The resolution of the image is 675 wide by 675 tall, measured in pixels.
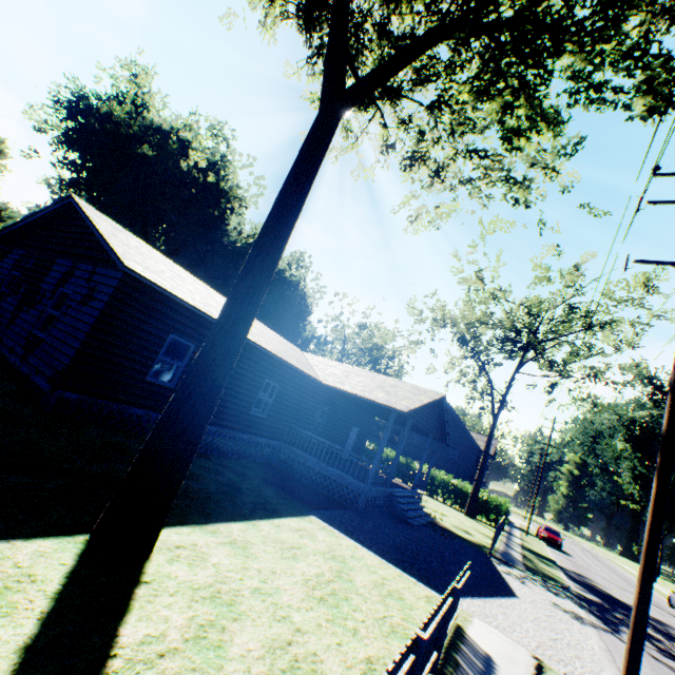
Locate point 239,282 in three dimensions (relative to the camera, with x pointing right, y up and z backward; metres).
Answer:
(-1.77, 1.00, -6.11)

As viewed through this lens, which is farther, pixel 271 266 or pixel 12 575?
pixel 271 266

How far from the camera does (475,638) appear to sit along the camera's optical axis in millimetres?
6871

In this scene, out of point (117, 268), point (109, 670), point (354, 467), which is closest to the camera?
point (109, 670)

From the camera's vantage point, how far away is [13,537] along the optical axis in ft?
14.7

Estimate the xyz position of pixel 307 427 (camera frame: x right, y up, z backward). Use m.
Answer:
(-1.63, -4.89, -18.31)

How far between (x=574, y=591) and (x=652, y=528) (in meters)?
14.7

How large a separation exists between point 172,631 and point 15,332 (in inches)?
451

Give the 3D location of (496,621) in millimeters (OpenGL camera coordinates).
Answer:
(3935, -7047, -8367)

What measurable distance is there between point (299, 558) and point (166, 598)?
11.4 feet

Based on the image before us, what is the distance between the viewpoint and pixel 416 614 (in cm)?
709

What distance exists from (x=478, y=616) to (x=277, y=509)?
18.8 feet

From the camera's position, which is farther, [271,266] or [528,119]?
[528,119]

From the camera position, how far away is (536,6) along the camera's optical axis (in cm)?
594

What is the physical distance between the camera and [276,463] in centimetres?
1636

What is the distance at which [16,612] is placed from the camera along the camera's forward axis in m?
3.47

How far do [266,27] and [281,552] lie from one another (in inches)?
761

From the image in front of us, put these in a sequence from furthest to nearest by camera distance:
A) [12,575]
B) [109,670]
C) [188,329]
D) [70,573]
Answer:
[188,329]
[70,573]
[12,575]
[109,670]

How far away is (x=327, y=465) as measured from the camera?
596 inches

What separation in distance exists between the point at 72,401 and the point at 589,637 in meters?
16.4

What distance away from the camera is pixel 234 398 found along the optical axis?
13.5 metres

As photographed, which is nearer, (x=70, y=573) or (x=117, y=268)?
(x=70, y=573)

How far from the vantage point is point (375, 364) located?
60625mm
